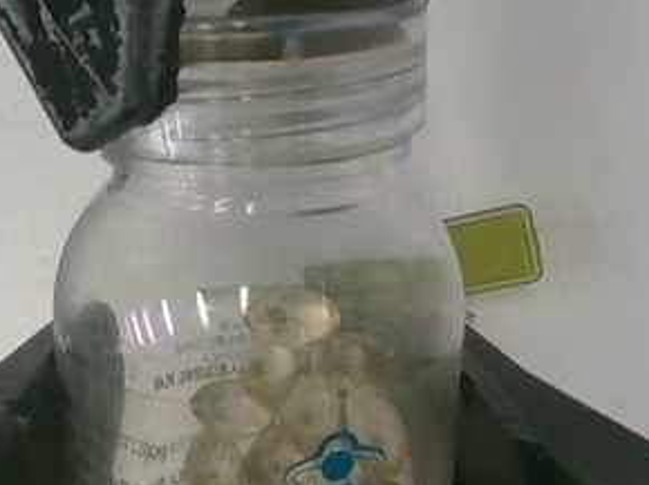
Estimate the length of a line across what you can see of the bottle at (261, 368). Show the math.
True span: about 4.8 cm
Endpoints: (59, 368), (459, 368)
Span in the image = 459 - 59 = 400 px
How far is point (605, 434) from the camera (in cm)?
8.9
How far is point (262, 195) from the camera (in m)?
0.091
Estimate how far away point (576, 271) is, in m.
0.332
